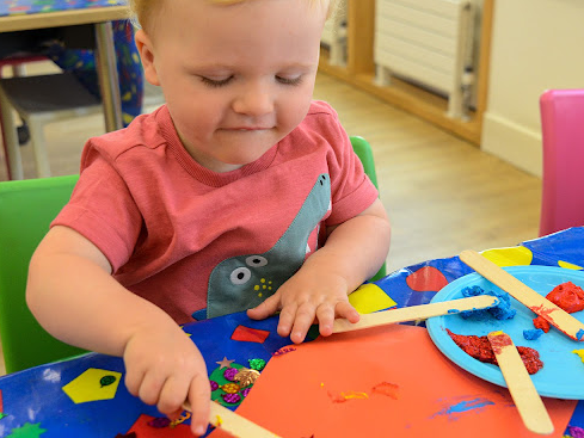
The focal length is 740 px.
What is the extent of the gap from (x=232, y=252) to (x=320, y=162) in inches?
5.9

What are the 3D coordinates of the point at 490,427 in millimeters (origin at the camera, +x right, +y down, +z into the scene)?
(147, 155, 541)

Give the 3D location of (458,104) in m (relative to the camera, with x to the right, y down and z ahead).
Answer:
(0.72, -0.50, 3.16)

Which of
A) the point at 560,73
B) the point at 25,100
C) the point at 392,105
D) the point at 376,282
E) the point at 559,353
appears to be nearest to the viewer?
the point at 559,353

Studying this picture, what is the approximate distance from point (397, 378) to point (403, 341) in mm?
56

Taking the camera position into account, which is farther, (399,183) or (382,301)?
(399,183)

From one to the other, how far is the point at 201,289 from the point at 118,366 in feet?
0.70

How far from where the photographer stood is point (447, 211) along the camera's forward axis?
248cm

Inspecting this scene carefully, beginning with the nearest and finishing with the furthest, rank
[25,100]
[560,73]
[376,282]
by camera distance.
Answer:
[376,282]
[25,100]
[560,73]

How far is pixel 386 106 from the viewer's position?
355 cm

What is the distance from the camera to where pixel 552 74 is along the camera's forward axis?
2.62 m

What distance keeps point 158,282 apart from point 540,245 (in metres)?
0.43

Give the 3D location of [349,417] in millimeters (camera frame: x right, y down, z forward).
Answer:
(43, 150, 557)

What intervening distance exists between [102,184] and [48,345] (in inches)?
9.2

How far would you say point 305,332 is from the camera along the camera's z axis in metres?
0.66

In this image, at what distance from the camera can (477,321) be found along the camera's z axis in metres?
0.67

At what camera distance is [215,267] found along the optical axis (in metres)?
0.83

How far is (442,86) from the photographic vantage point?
3.19m

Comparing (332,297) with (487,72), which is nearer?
(332,297)

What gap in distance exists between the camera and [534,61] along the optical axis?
2.68 m

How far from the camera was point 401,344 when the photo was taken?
0.65 metres

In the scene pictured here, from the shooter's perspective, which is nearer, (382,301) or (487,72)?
(382,301)

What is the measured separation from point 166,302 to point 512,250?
1.29 feet
